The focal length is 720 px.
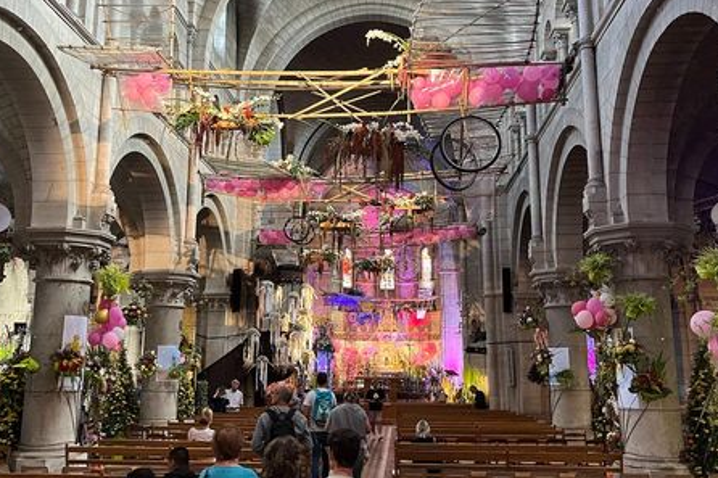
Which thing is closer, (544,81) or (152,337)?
(544,81)

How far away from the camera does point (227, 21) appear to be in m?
24.3

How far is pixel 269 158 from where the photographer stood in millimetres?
29409

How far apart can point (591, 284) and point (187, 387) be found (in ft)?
35.7

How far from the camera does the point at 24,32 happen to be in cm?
1053

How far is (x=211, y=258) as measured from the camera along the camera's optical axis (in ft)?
76.6

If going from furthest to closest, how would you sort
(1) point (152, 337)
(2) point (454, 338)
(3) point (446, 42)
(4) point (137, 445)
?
(2) point (454, 338), (1) point (152, 337), (3) point (446, 42), (4) point (137, 445)

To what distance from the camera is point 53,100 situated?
37.3 ft

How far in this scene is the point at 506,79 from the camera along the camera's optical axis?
11.6 meters

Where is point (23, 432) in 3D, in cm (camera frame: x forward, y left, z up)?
(1123, 528, -303)

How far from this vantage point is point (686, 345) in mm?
17264

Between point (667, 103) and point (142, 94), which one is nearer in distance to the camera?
point (667, 103)

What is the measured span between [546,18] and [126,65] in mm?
10067

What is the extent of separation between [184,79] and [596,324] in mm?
8147

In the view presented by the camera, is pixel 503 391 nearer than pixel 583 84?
No

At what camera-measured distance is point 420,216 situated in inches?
954

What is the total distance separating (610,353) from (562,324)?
500 cm

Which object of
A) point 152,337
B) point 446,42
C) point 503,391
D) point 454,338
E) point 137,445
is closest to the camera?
point 137,445

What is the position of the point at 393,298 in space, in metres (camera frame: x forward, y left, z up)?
(38.09, -1.82, -3.14)

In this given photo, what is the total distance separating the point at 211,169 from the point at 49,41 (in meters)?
9.55

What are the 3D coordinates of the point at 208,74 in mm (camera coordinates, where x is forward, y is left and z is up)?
(12129, 2590, 2824)

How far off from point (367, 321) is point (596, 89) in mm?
26803

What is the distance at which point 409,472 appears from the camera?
867 cm
